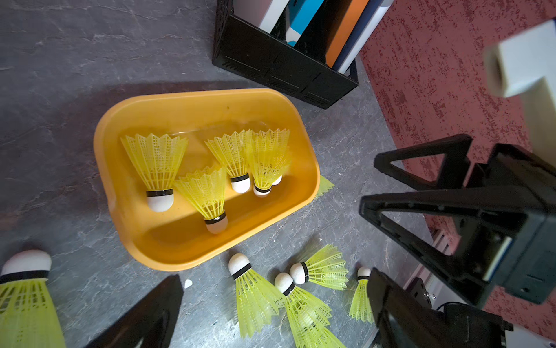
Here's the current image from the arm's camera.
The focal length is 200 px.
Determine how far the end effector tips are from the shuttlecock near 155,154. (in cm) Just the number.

17.6

